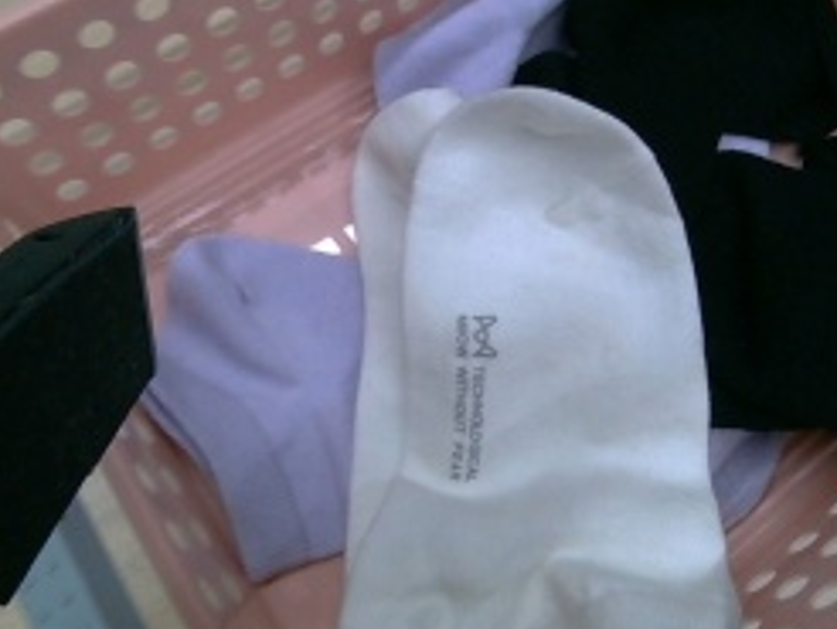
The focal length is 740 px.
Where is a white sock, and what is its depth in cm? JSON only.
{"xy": [535, 538], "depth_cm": 18.4}
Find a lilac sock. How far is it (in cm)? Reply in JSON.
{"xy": [457, 52], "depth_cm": 23.5}
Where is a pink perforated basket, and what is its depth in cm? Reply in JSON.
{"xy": [161, 93], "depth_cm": 20.7}
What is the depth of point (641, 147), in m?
0.19
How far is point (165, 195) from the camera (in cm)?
23.5
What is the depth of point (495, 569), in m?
0.18
